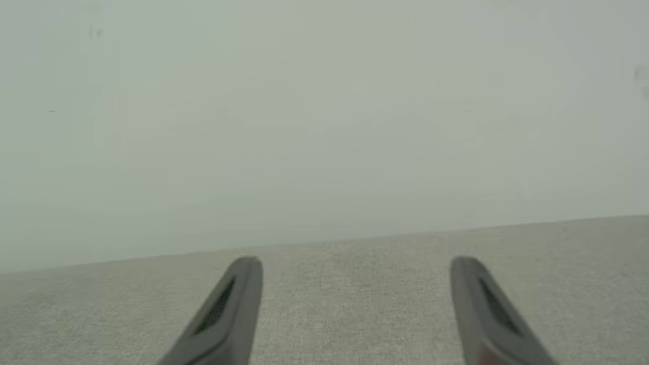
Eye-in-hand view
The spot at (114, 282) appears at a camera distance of 49.0 centimetres.
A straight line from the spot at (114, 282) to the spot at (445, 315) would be 34.0 centimetres long.
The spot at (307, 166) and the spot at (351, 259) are 26.5 centimetres apart.
